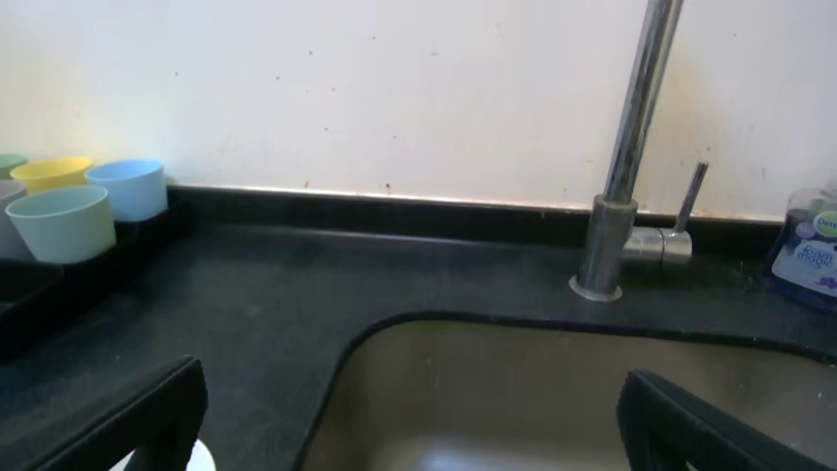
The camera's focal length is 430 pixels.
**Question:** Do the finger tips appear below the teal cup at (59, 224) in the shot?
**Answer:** Yes

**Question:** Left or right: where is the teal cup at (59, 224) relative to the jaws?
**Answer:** Left

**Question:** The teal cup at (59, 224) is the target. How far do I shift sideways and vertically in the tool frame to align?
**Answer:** Left: 31.0 centimeters, then down: 8.7 centimeters

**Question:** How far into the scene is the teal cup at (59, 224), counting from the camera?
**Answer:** Roughly 36.3 centimeters

